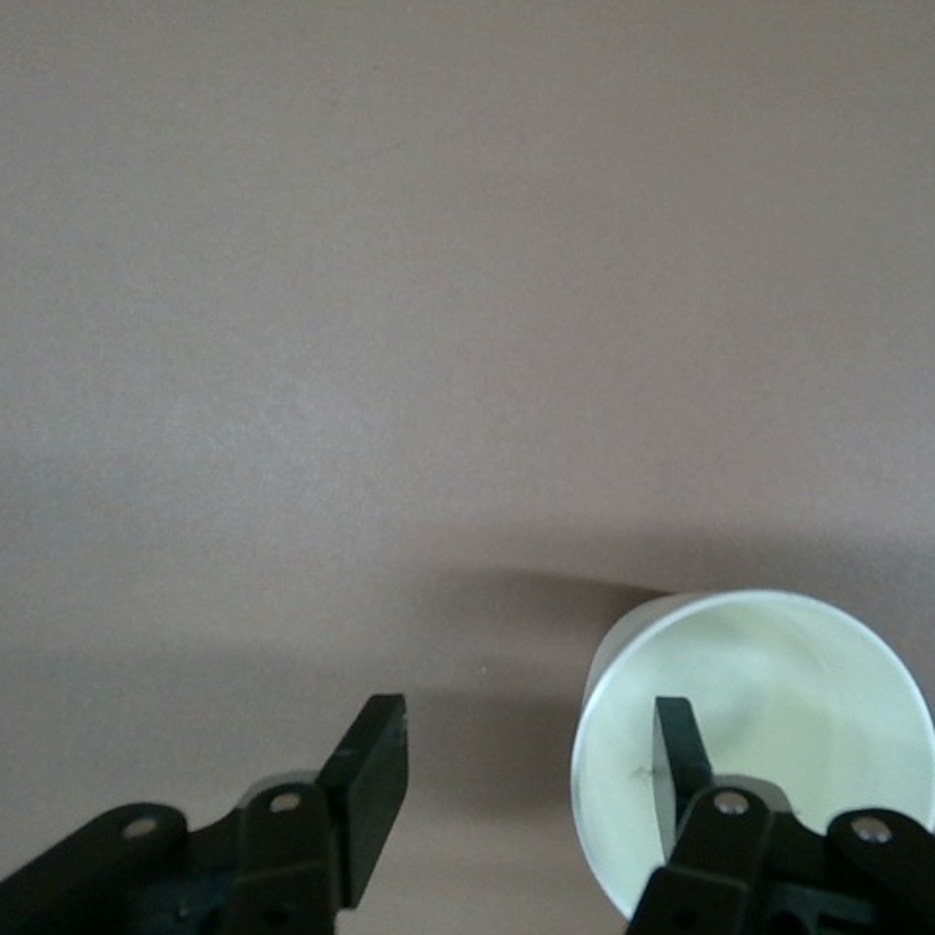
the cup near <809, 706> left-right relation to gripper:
Right
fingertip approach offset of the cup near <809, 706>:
37 millimetres
